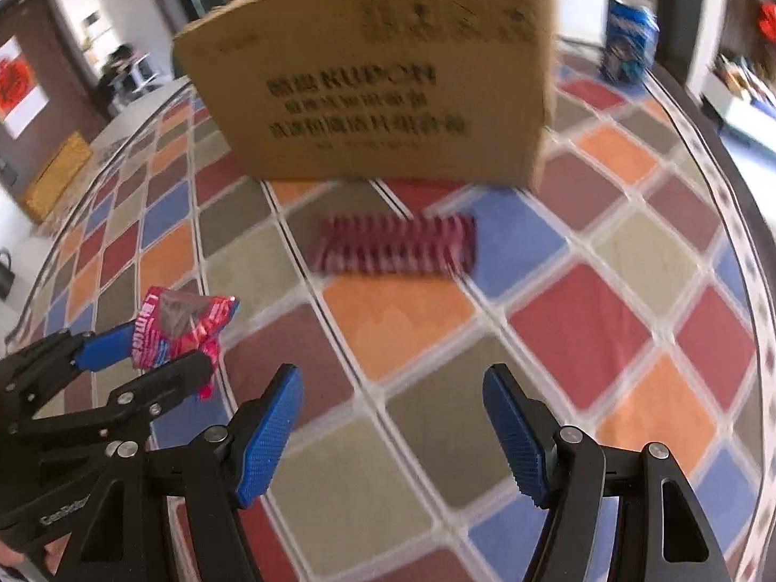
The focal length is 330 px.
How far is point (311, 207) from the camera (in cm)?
23.0
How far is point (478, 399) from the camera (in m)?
0.145
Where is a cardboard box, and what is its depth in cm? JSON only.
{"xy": [407, 64], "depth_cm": 14.1}
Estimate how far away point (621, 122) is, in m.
0.232
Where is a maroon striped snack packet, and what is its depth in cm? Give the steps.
Pixel: (375, 245)
Edge pixels: (318, 244), (475, 244)
Size in pixels = 475 - 318 = 157 px
Physical size: about 9.5 cm
Depth = focal length * physical size / size in pixels = 330 * 9.5 / 157 = 20.0 cm
